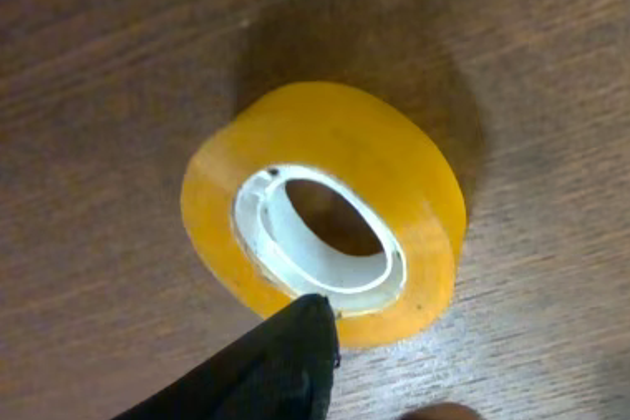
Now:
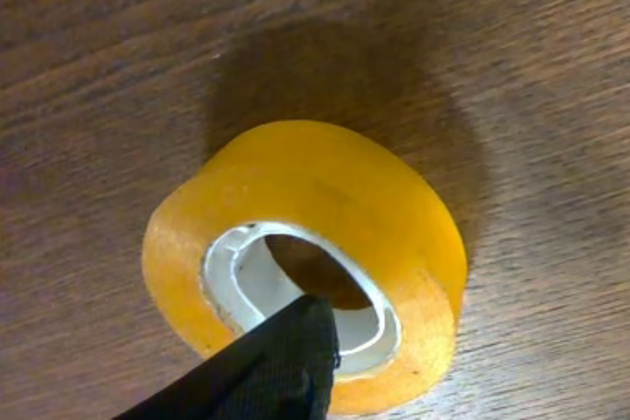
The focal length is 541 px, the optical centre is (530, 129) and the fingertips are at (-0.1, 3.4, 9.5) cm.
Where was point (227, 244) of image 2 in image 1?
[254, 190]
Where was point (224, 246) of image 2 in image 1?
[251, 192]
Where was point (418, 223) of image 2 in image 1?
[423, 173]
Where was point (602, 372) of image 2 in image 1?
[591, 319]
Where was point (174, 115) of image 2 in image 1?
[207, 78]
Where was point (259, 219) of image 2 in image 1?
[283, 164]
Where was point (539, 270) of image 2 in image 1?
[531, 220]
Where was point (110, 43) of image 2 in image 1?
[152, 13]
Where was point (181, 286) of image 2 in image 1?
[213, 227]
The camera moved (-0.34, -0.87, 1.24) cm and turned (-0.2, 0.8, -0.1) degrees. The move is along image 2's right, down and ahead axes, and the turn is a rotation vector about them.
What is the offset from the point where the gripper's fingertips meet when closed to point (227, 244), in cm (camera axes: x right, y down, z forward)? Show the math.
Same point in image 1: (254, 190)
Lens distortion: small
Without the rotation = (254, 190) rotated by (0.2, -0.8, 0.1) degrees = (244, 188)
Parallax in y = 188 − 244 = -56 px
Pixels from centre = 188 − 129 = 59 px
Depth = (focal length × move down − pixels from centre × move ahead) / parallax = (541 × (-0.87) − 59 × 1.24) / (-56) = (-470.67 − 73.16) / (-56) = -543.83 / (-56) = 9.7 cm
Right of the camera = (x − centre x) × depth / focal length = (227 − 530) × 9.7 / 541 = -5.4 cm
Down from the camera = (y − centre y) × depth / focal length = (244 − 129) × 9.7 / 541 = 2.1 cm
Offset = (right, down, depth) − fingertips = (-5.4, 2.1, 9.7) − (-0.1, 3.4, 9.5) = (-5.3, -1.3, 0.2) cm
Is that point where the fingertips would close? no
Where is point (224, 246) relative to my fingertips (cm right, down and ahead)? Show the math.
Same point in image 1: (251, 192)
Lens distortion: small
Without the rotation = (251, 192) rotated by (0.2, -0.8, 0.1) degrees = (241, 190)
Parallax in y = 190 − 246 = -56 px
Pixels from centre = 190 − 129 = 61 px
Depth = (focal length × move down − pixels from centre × move ahead) / parallax = (541 × (-0.87) − 61 × 1.24) / (-56) = (-470.67 − 75.64) / (-56) = -546.31 / (-56) = 9.8 cm
Right of the camera = (x − centre x) × depth / focal length = (224 − 530) × 9.8 / 541 = -5.5 cm
Down from the camera = (y − centre y) × depth / focal length = (246 − 129) × 9.8 / 541 = 2.1 cm
Offset = (right, down, depth) − fingertips = (-5.5, 2.1, 9.8) − (-0.1, 3.4, 9.5) = (-5.4, -1.3, 0.3) cm
Is that point where the fingertips would close? no
